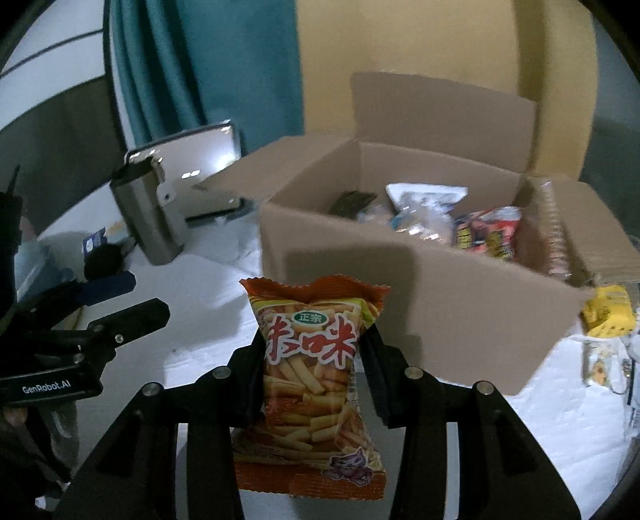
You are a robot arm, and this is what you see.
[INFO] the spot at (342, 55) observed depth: 249 millimeters.
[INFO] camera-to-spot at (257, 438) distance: 67 millimeters.
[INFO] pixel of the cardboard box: (420, 319)
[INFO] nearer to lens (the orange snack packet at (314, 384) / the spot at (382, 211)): The orange snack packet at (314, 384).
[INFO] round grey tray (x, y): Round grey tray not visible.
